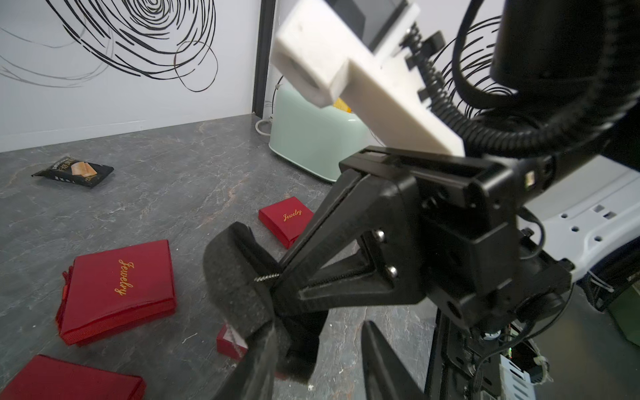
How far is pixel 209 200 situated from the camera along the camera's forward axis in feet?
1.357

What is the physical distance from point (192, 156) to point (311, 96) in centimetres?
49.6

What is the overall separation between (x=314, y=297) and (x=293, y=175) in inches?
17.91

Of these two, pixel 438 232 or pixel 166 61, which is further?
pixel 166 61

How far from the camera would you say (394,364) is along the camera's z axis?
6.8 centimetres

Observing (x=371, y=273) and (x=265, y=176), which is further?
(x=265, y=176)

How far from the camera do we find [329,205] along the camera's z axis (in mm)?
122

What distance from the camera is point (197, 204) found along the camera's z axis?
1.305 feet

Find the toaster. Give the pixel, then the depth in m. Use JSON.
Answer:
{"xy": [312, 145], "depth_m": 0.518}

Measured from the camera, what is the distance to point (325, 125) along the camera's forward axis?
485mm

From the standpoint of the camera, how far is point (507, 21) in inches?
3.99

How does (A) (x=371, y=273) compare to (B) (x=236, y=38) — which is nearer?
(A) (x=371, y=273)

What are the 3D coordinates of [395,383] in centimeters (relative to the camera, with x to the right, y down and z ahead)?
(2.2, 4.7, 6.2)

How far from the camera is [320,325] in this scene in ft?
0.407

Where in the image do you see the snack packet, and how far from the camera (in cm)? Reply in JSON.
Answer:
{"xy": [74, 170], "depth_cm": 35.9}

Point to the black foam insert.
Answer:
[235,287]

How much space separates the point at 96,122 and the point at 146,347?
0.495 metres

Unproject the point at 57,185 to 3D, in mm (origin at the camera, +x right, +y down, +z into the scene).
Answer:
(-409, -24, 350)

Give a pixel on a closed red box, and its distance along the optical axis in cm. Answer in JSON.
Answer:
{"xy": [117, 287], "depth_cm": 23.1}

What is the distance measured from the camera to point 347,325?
0.998 feet

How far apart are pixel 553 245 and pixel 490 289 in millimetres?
257
